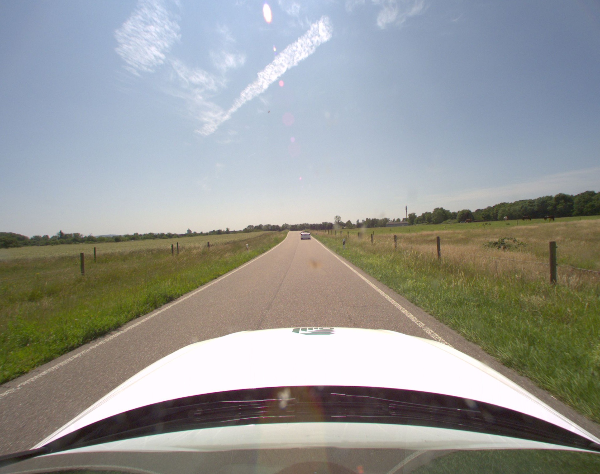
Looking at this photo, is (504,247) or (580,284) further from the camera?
(504,247)

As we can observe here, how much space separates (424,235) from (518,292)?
29335mm

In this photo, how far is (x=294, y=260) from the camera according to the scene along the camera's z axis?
14061 mm

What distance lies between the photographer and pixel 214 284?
29.4 ft

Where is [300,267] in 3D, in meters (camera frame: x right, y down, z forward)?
(0.07, 1.32, 11.34)

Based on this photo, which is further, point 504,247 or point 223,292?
point 504,247

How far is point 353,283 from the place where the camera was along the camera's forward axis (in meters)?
7.52

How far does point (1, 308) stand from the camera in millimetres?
8383

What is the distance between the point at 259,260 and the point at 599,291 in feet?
47.6

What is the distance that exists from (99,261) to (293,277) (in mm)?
23877

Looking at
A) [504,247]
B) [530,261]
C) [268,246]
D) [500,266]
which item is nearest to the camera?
[500,266]

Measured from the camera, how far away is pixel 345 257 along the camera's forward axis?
1465 cm

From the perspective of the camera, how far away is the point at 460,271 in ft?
27.8

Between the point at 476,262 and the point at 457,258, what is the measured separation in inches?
72.7

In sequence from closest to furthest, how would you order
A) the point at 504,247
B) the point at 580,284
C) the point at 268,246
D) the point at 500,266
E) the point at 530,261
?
the point at 580,284 < the point at 500,266 < the point at 530,261 < the point at 504,247 < the point at 268,246

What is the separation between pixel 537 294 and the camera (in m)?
4.84

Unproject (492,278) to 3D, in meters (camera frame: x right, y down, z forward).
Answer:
(5.36, 1.14, 6.95)

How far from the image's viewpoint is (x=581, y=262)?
9431mm

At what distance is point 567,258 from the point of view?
9939 mm

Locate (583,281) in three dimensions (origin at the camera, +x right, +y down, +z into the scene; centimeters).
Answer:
(689, 107, 597)

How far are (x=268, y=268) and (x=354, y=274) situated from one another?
4588 mm

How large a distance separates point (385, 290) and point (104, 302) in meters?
7.41

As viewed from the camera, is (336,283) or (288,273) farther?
(288,273)
